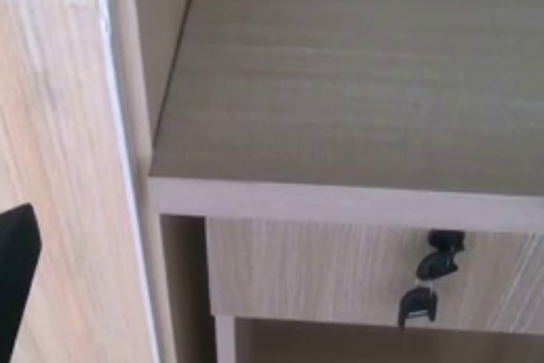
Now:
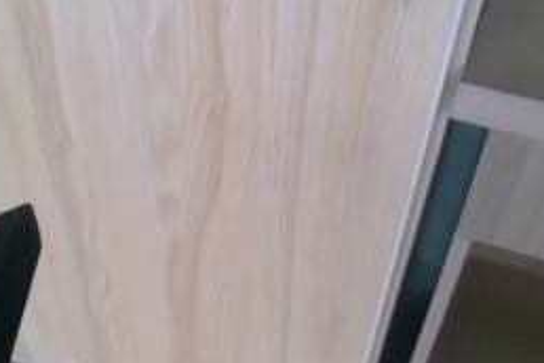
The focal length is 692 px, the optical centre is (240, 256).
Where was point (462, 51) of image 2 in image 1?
[143, 141]
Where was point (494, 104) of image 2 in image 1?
[194, 192]
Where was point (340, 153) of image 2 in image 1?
[52, 266]
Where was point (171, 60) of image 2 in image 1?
out of view
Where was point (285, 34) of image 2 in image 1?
out of view
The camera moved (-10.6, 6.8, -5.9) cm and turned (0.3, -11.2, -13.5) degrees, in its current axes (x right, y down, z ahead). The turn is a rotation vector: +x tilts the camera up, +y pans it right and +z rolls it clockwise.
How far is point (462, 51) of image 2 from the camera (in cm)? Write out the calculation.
In image 1: (143, 141)
Lens distortion: small
Without the rotation = (143, 141) rotated by (-0.3, 11.2, 13.5) degrees = (307, 142)
Parallax in x = 307 - 462 = -155 px
Pixels from centre = 307 - 240 = 67 px
Depth = (focal length × move right - pixels from centre × move ahead) / parallax = (692 × (-10.6) - 67 × (-5.9)) / (-155) = (-7335.2 - (-395.3)) / (-155) = -6939.9 / (-155) = 44.8 cm
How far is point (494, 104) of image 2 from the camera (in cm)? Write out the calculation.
In image 1: (194, 192)
Lens distortion: small
Without the rotation = (194, 192) rotated by (-0.3, 11.2, 13.5) degrees = (345, 202)
Parallax in x = 345 - 494 = -149 px
Pixels from centre = 345 - 240 = 105 px
Depth = (focal length × move right - pixels from centre × move ahead) / parallax = (692 × (-10.6) - 105 × (-5.9)) / (-149) = (-7335.2 - (-619.5)) / (-149) = -6715.7 / (-149) = 45.1 cm
